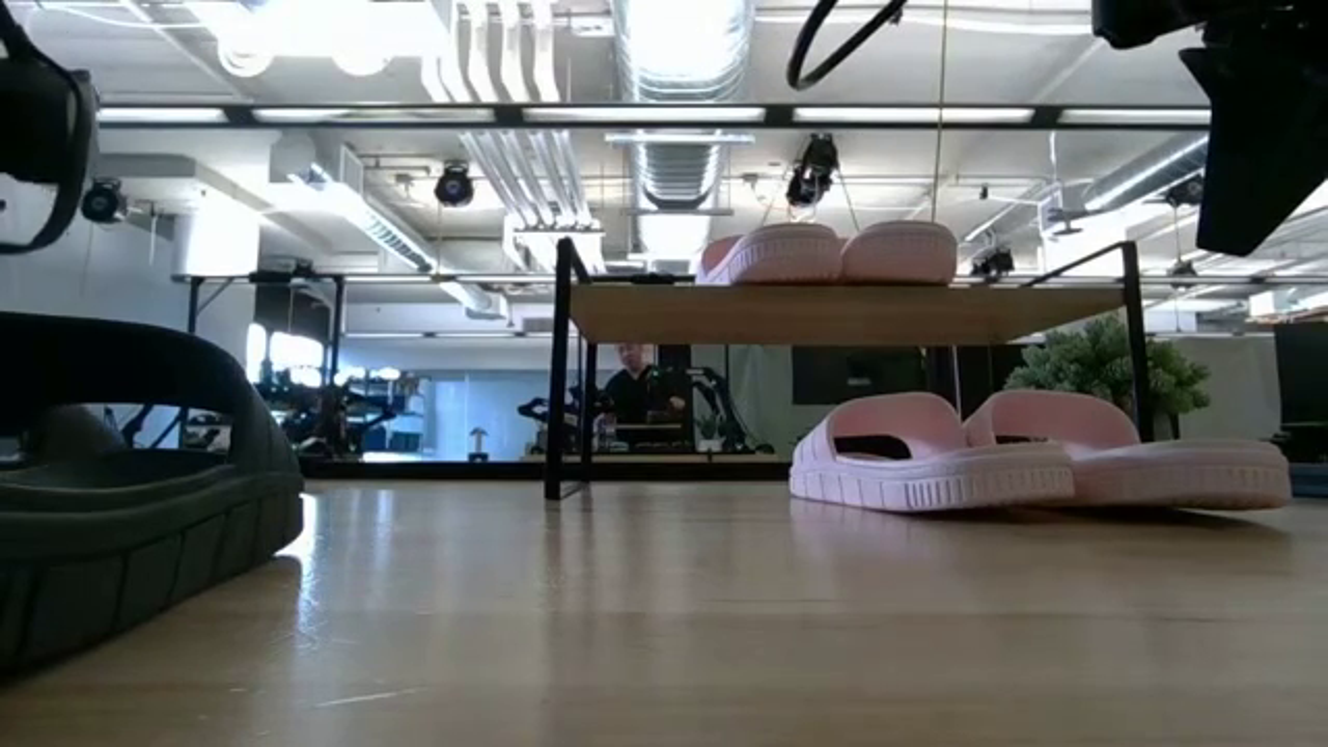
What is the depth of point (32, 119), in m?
0.227
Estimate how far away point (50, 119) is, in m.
0.231
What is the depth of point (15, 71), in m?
0.243
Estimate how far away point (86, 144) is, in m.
0.260
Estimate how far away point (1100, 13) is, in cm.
29.9
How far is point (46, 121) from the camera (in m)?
0.230
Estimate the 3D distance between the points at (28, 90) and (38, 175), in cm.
2.8
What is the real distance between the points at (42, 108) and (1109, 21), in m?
0.416
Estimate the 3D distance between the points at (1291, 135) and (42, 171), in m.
0.446
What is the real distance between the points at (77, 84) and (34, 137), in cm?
3.5
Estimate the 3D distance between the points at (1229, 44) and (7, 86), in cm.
42.4
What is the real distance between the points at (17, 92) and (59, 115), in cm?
1.2
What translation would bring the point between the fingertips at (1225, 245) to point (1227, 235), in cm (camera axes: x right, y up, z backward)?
-1.6, 0.0, 2.0
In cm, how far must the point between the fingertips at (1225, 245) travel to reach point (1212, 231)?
2.5
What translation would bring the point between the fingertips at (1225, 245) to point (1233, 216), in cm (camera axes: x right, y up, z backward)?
-1.6, 0.7, 2.3
